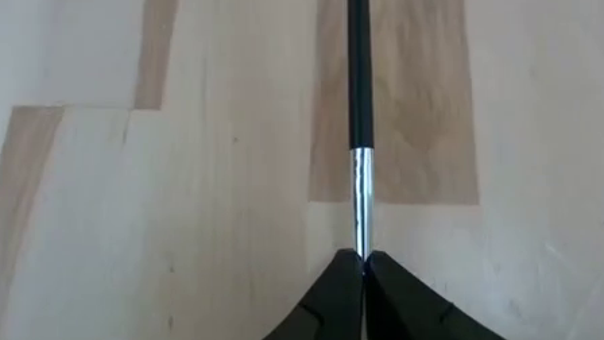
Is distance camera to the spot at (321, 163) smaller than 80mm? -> no
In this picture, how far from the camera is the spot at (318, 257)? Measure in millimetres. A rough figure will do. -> 114mm
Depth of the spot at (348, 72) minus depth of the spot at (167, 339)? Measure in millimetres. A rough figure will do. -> 21mm
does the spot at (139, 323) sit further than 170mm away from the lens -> no
